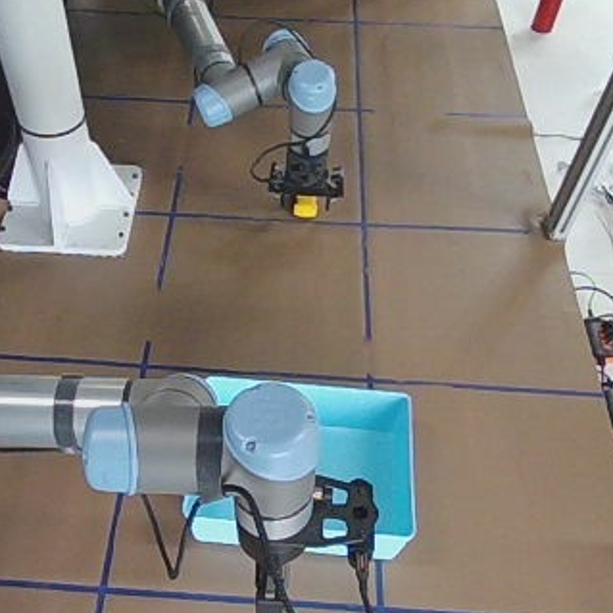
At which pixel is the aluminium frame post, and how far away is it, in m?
(606, 139), 1.244 m
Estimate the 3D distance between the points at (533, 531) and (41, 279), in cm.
97.9
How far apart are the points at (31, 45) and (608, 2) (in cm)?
192.7
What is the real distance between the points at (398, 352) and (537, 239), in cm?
43.4
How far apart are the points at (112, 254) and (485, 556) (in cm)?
88.0
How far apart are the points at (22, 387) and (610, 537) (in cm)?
88.4
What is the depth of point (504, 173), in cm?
156.3
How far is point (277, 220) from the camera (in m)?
1.472
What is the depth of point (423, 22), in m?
1.943
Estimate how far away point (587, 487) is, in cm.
111.9
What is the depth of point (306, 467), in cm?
56.9
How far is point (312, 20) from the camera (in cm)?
194.8
